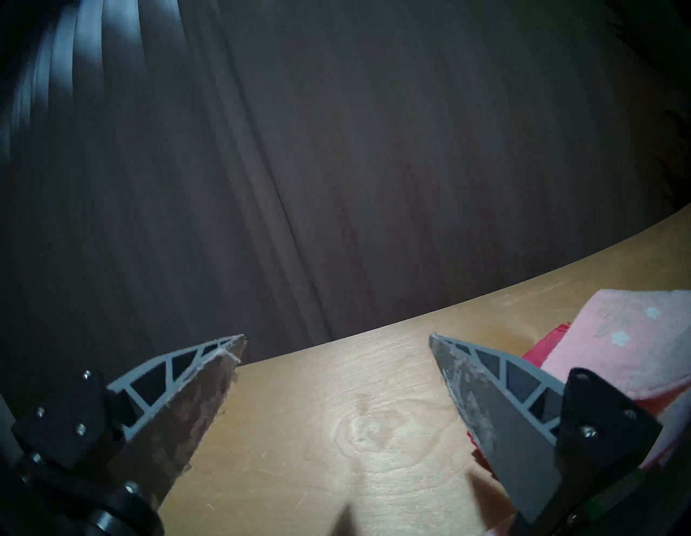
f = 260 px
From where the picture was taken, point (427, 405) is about 22.9 cm away.
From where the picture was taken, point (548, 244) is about 87.1 cm away.
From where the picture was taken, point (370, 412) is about 24.4 cm away.
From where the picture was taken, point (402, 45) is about 76.4 cm away.
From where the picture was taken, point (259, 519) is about 16.3 cm away.
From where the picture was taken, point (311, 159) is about 87.0 cm away.
